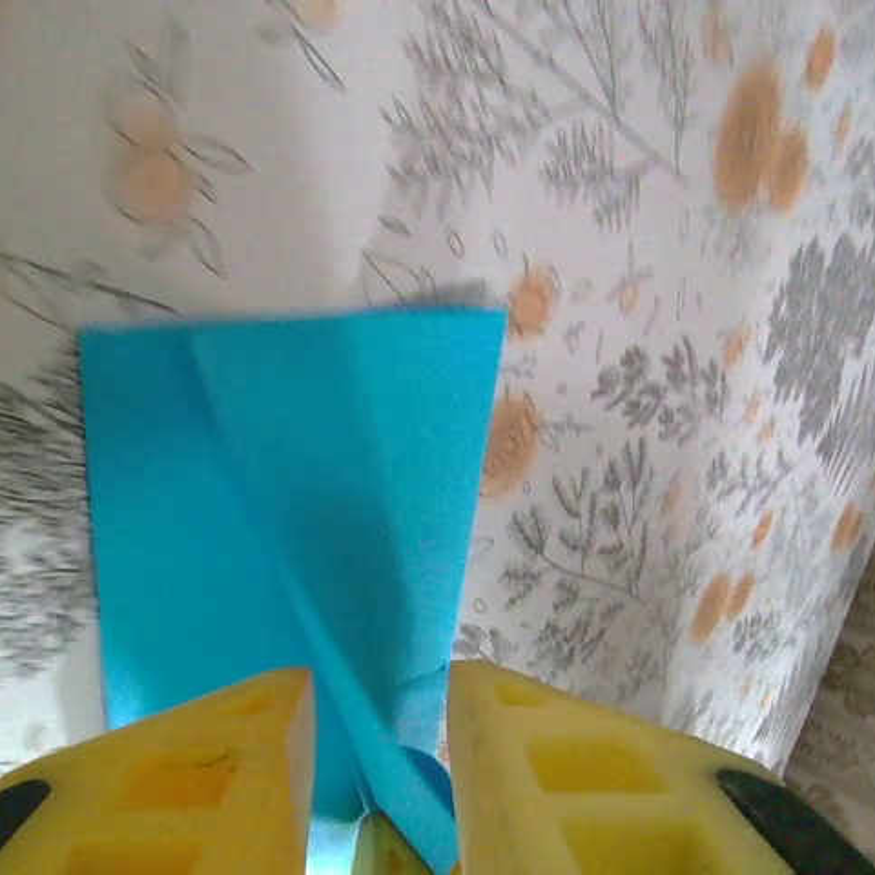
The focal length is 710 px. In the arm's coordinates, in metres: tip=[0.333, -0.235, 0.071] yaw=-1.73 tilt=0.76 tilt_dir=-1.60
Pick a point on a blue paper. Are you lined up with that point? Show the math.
Blue paper: pixel (283, 469)
Going straight down, the gripper lands at: (179, 552)
Gap right in the picture: about 0.024 m
Gap up in the picture: about 0.010 m
Picture right, in the arm's axes = (cos(yaw), sin(yaw)) = (cos(-1.73), sin(-1.73)) = (-0.159, -0.987)
Picture up, in the arm's axes = (-sin(yaw), cos(yaw)) = (0.987, -0.159)
Move = gap right * picture right + gap up * picture up = 0.024 * (-0.159, -0.987) + 0.010 * (0.987, -0.159) = (0.006, -0.025) m
Goal = tip + move = (0.333, -0.235) + (0.006, -0.025) = (0.339, -0.260) m
Distance to move = sqrt(0.006^2 + (-0.025)^2) = 0.026 m
Lined up (within 0.02 m)? 0.026 >= 0.02, so no
